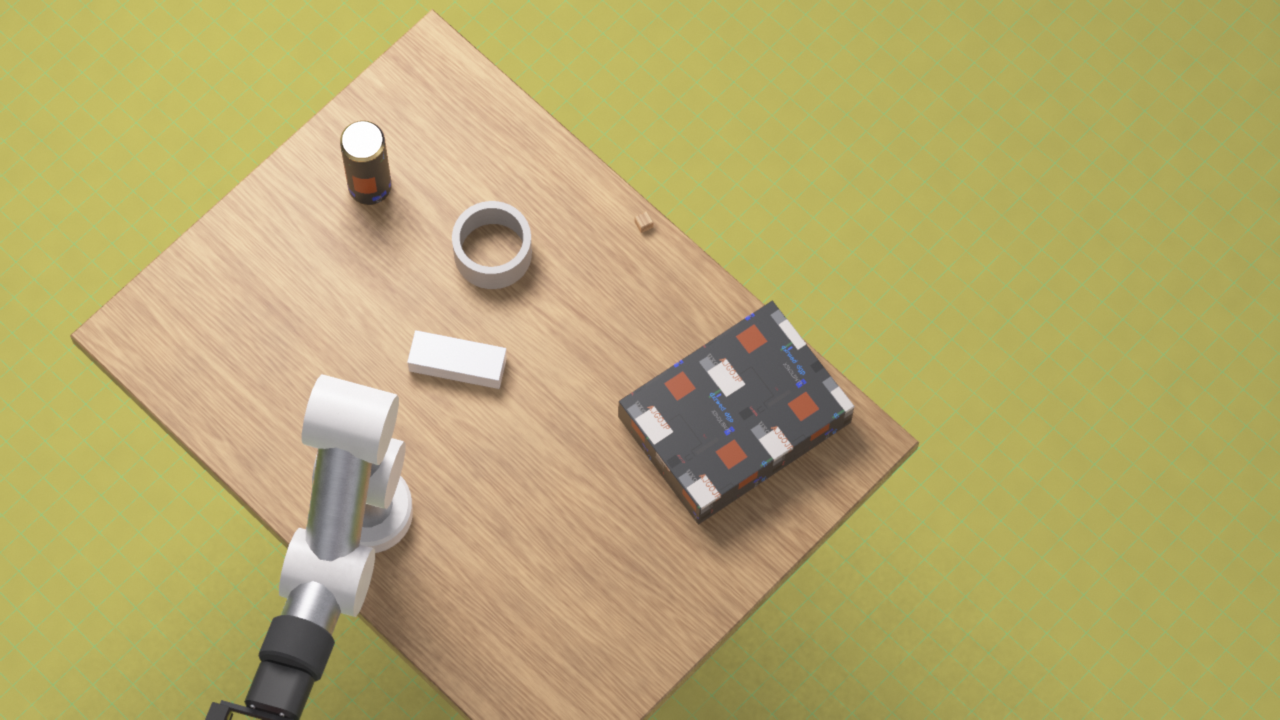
In this image, is the box seen at (735,412) narrower than 0.44 meters? True or false?
True
Compute the depth of the box seen at (735,412) in camera coordinates.
3.86 meters
What distance is there between the cube seen at (643,222) and the box seen at (735,412)?
0.28 meters
